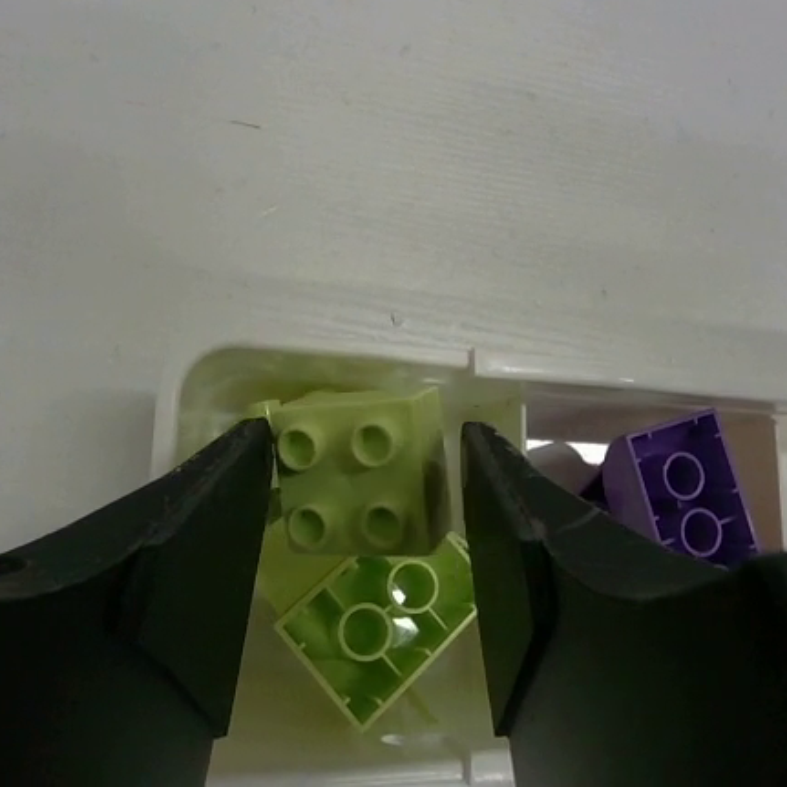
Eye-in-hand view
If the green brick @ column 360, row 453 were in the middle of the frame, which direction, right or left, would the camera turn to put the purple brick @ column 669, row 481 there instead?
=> Right
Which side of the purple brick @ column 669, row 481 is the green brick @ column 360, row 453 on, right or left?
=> Left
